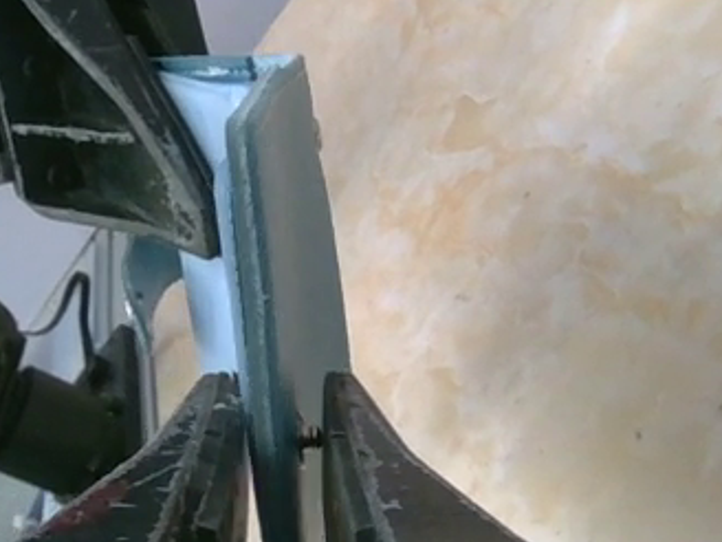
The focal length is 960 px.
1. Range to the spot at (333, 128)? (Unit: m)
0.528 meters.
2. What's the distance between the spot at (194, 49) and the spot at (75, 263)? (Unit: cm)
63.1 centimeters.
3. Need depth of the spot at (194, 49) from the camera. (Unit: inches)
9.1 inches.
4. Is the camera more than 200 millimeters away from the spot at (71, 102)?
Yes.
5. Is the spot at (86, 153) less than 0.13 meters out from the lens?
No.
